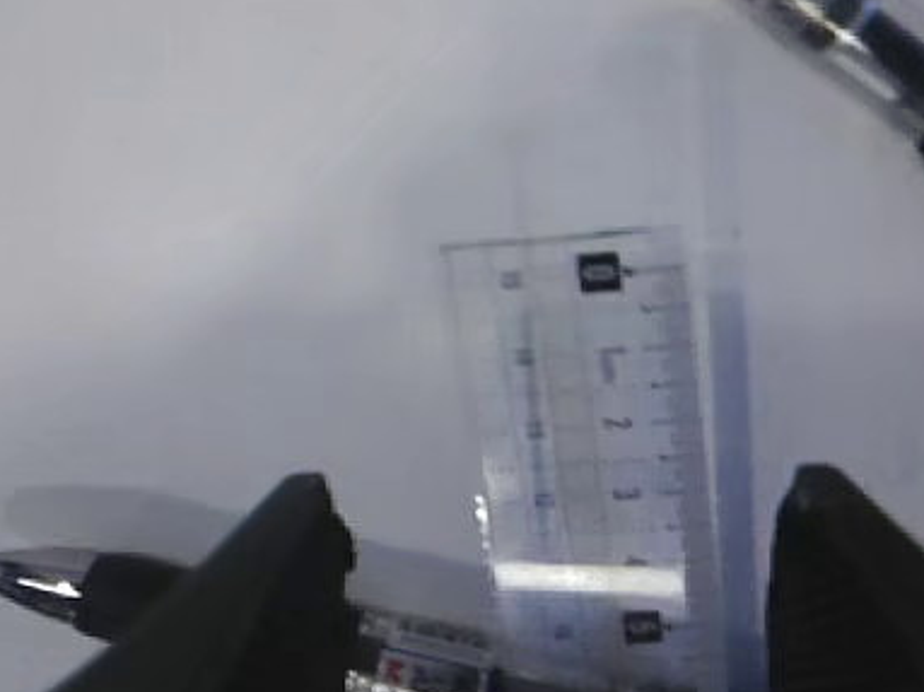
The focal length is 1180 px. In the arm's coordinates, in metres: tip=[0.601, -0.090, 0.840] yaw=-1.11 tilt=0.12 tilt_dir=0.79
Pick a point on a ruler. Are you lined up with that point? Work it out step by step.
Ruler: at (599, 519)
Spot straight below the gripper: (553, 393)
Offset right in the picture ≈ 0.006 m
Offset up in the picture ≈ -0.019 m
Picture right, in the arm's axes = (cos(yaw), sin(yaw)) = (cos(-1.11), sin(-1.11)) = (0.445, -0.896)
Picture up, in the arm's axes = (-sin(yaw), cos(yaw)) = (0.896, 0.445)
Move = offset right * picture right + offset up * picture up = 0.006 * (0.445, -0.896) + (-0.019) * (0.896, 0.445) = (-0.014, -0.014) m
Target = tip + move = (0.601, -0.090) + (-0.014, -0.014) = (0.587, -0.104) m
Distance to move = sqrt((-0.014)^2 + (-0.014)^2) = 0.01980 m
Lined up (within 0.02 m)? 0.01980 < 0.02, so yes
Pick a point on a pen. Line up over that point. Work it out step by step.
Pen: at (387, 661)
Spot straight below the gripper: (553, 393)
Offset right in the picture ≈ -0.023 m
Offset up in the picture ≈ -0.043 m
Picture right, in the arm's axes = (cos(yaw), sin(yaw)) = (cos(-1.11), sin(-1.11)) = (0.445, -0.896)
Picture up, in the arm's axes = (-sin(yaw), cos(yaw)) = (0.896, 0.445)
Move = offset right * picture right + offset up * picture up = -0.023 * (0.445, -0.896) + (-0.043) * (0.896, 0.445) = (-0.049, 0.001) m
Target = tip + move = (0.601, -0.090) + (-0.049, 0.001) = (0.552, -0.089) m
Distance to move = sqrt((-0.049)^2 + 0.001^2) = 0.049 m
Lined up to begin with (within 0.02 m)? 0.049 >= 0.02, so no
